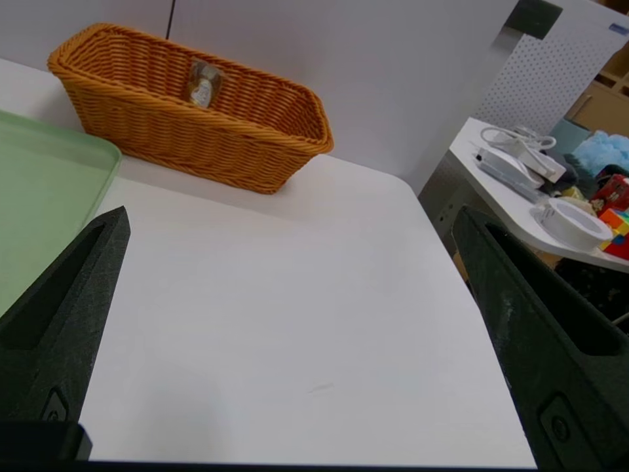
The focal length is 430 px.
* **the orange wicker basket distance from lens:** 0.433 m
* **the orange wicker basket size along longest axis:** 0.267 m
